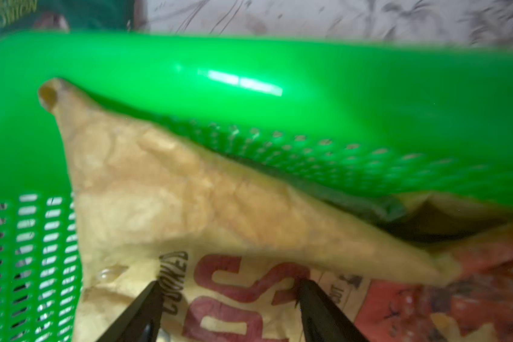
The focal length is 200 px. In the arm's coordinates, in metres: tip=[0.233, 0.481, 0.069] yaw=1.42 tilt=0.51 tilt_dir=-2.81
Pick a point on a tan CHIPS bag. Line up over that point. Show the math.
Tan CHIPS bag: at (229, 313)
Spot straight below the gripper: (232, 293)
Gap right in the image ≈ 0.002 m
Gap up in the image ≈ 0.000 m
Image right, in the arm's axes = (cos(yaw), sin(yaw)) = (cos(1.42), sin(1.42)) = (0.150, 0.989)
Image up, in the arm's axes = (-sin(yaw), cos(yaw)) = (-0.989, 0.150)
Move = gap right × image right + gap up × image up = 0.002 × (0.150, 0.989) + 0.000 × (-0.989, 0.150) = (0.000, 0.002) m
Target = tip + move = (0.233, 0.481) + (0.000, 0.002) = (0.233, 0.483) m
Length of the move = √(0.000² + 0.002²) = 0.002 m
Lined up already (within 0.02 m)? 0.002 < 0.02, so yes
